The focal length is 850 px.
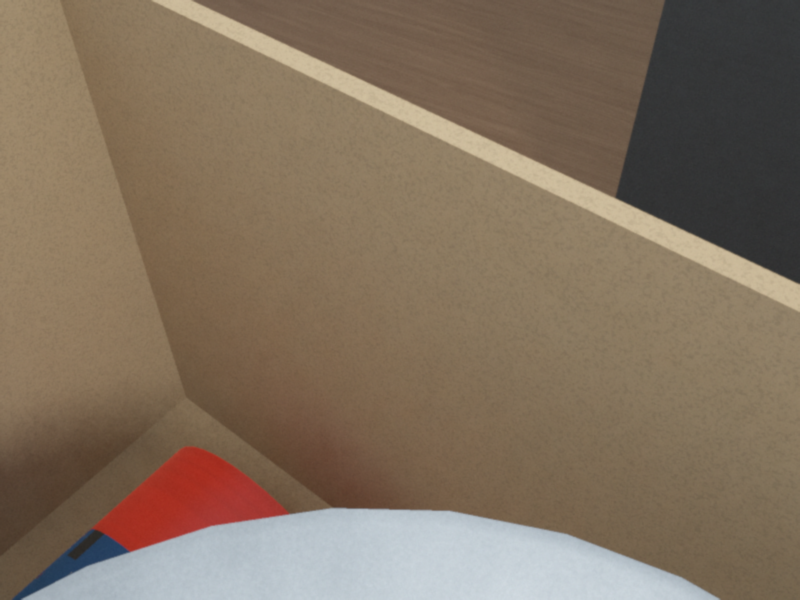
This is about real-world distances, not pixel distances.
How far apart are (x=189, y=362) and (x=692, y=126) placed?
1.21m

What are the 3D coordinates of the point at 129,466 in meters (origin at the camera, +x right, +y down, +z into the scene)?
(-0.119, 0.073, 0.377)

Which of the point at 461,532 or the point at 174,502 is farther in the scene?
the point at 174,502

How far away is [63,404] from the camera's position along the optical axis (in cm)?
33.6

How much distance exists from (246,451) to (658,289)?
25.5cm

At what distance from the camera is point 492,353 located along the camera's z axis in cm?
21.8

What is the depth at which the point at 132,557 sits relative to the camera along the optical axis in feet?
0.49

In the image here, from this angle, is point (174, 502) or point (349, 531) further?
point (174, 502)

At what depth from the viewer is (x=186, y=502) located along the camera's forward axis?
0.27 m

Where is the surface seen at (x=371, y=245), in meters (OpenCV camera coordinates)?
(-0.007, -0.014, 0.224)

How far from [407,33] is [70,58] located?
7.168ft

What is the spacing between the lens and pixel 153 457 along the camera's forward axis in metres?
0.38

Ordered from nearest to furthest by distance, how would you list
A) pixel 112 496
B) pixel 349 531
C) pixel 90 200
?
pixel 349 531
pixel 90 200
pixel 112 496

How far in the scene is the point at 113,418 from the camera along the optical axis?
365 millimetres

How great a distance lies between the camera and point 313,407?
0.31m

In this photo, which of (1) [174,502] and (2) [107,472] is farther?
(2) [107,472]

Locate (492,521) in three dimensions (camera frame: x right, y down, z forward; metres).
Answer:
(0.017, 0.041, 0.156)

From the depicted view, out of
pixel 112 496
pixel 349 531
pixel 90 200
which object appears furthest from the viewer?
pixel 112 496

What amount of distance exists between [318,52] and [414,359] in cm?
215.6

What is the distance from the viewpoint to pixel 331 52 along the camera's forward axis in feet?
7.48

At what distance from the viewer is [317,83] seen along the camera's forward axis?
0.649ft

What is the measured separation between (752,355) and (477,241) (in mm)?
64

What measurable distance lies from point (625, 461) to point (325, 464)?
157mm
